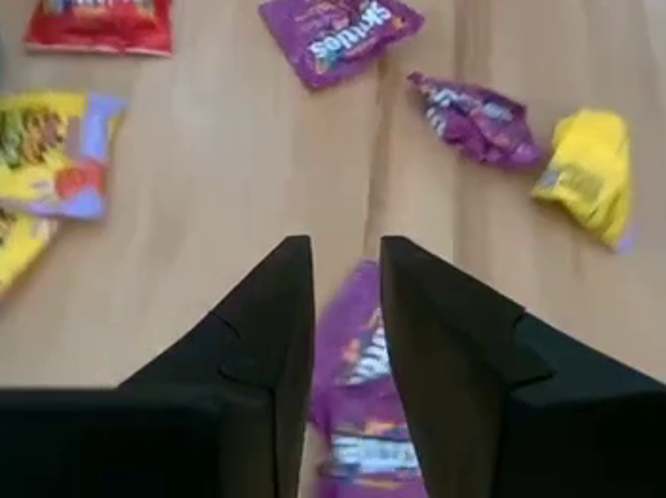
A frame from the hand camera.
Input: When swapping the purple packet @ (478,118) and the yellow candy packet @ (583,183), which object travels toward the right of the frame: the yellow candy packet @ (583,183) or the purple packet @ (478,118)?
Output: the purple packet
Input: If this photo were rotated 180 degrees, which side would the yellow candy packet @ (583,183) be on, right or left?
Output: left
